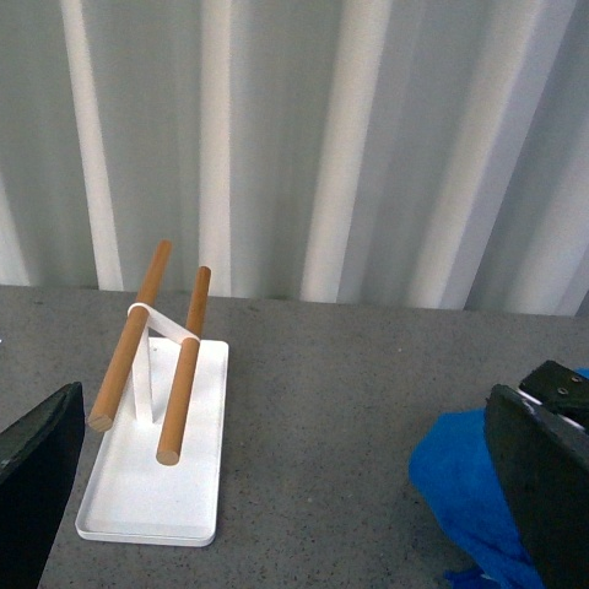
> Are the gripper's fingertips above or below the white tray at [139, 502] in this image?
above
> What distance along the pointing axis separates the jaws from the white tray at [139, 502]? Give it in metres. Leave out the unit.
0.189
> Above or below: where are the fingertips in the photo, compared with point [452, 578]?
above
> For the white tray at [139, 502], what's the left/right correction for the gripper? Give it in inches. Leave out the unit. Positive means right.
-3.5
